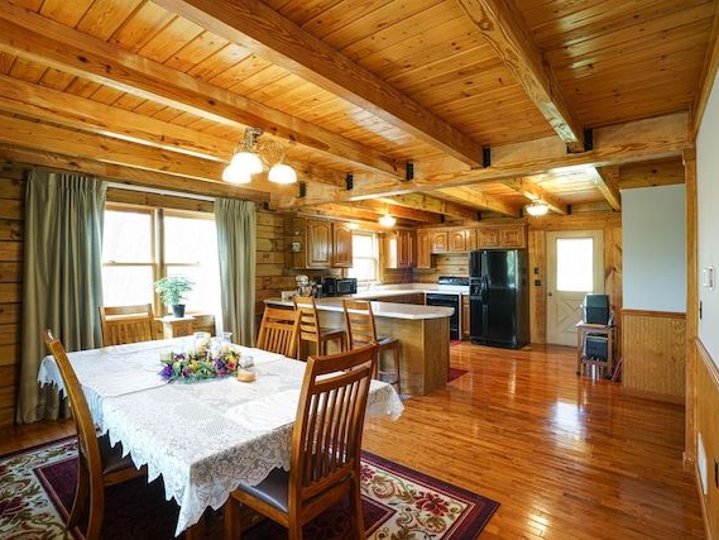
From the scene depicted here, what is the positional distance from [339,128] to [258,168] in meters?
0.83

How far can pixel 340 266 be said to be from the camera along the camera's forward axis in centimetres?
598

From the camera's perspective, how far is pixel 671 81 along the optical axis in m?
2.08

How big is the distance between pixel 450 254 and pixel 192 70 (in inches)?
250

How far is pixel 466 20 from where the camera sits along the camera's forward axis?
1566 mm

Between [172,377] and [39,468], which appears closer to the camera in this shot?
[172,377]

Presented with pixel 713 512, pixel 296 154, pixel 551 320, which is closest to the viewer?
pixel 713 512

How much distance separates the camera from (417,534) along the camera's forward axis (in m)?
1.96

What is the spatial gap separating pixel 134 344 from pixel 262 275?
88.3 inches

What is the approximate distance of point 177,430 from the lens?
5.13ft

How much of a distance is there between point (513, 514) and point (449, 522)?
374 mm

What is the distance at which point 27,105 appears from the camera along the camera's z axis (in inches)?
89.4

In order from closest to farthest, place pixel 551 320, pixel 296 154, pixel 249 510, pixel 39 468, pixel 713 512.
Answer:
pixel 713 512
pixel 249 510
pixel 39 468
pixel 296 154
pixel 551 320

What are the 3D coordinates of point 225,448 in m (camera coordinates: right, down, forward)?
(-0.48, 0.64, 1.42)

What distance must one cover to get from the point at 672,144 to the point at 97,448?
3650 mm

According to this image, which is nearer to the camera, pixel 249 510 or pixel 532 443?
pixel 249 510

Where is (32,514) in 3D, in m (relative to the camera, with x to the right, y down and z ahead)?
(-1.77, 1.32, 2.17)

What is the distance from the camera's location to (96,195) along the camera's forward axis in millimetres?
3673

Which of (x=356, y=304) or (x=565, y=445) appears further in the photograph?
(x=356, y=304)

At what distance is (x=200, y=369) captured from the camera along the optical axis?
2218mm

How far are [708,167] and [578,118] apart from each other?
2.75 ft

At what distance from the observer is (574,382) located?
14.3ft

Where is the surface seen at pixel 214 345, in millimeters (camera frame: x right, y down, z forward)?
(-889, 465, 2435)
